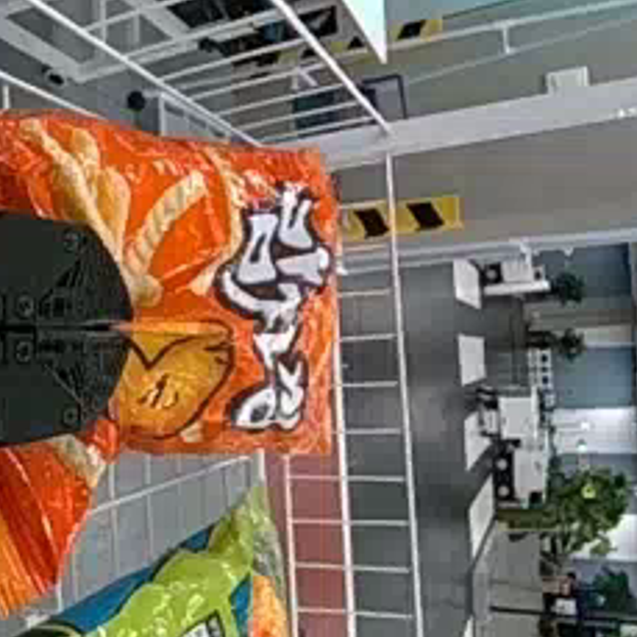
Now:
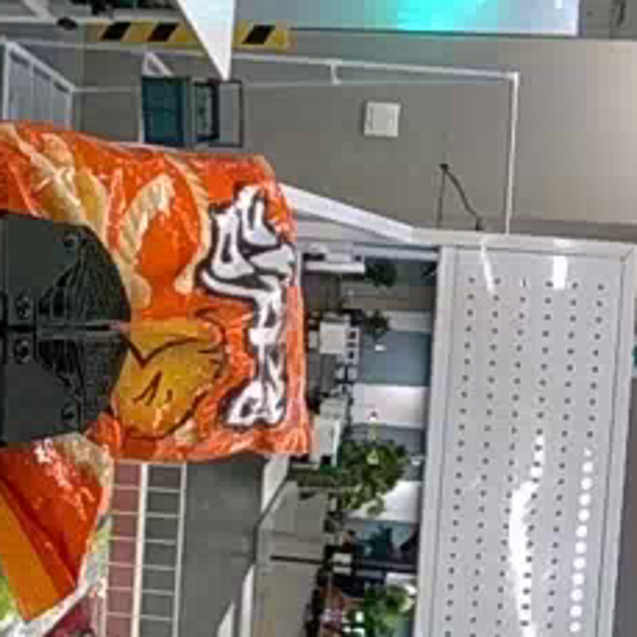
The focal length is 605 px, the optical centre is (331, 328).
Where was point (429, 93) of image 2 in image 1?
[626, 35]
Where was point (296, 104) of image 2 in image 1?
[463, 90]
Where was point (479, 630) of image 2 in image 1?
out of view
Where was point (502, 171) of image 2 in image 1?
out of view
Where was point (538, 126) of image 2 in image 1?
out of view
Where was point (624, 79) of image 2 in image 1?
out of view
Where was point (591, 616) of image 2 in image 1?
out of view
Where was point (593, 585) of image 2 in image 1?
out of view
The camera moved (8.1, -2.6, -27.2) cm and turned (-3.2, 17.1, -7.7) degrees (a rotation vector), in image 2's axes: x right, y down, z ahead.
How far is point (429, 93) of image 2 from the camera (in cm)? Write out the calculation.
Match in image 1: (626, 35)
Lens distortion: small
Corrected for the turn = (626, 35) rotated by (3.2, -17.1, 7.7) degrees = (465, 52)
Parallax in y = 52 - 93 = -41 px
Pixels from centre = 52 - 328 = -276 px
Depth = (focal length × move down - pixels from centre × move ahead) / parallax = (605 × (-2.6) - (-276) × (-27.2)) / (-41) = (-1573 - 7507.2) / (-41) = -9080.2 / (-41) = 221.5 cm
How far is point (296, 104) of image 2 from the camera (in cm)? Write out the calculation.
Match in image 1: (463, 90)
Lens distortion: small
Corrected for the turn = (463, 90) rotated by (3.2, -17.1, 7.7) degrees = (314, 65)
Parallax in y = 65 - 104 = -39 px
Pixels from centre = 65 - 328 = -263 px
Depth = (focal length × move down - pixels from centre × move ahead) / parallax = (605 × (-2.6) - (-263) × (-27.2)) / (-39) = (-1573 - 7153.6) / (-39) = -8726.6 / (-39) = 223.8 cm
